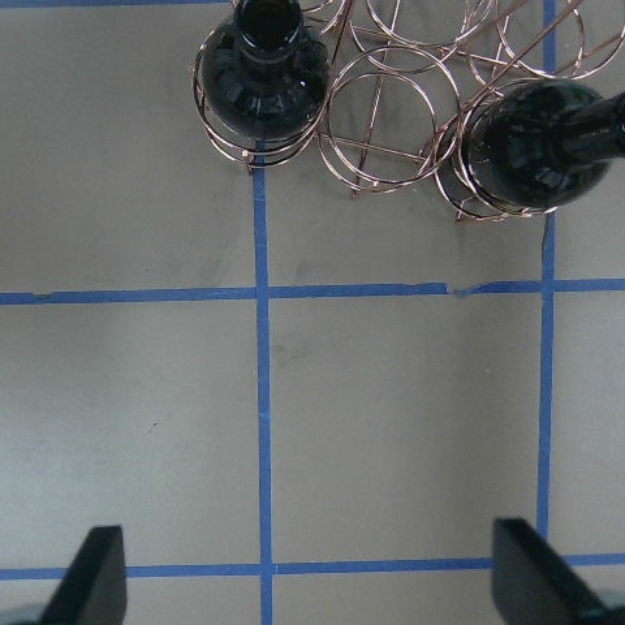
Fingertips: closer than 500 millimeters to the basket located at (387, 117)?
Yes
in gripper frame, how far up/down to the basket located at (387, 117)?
184 millimeters up
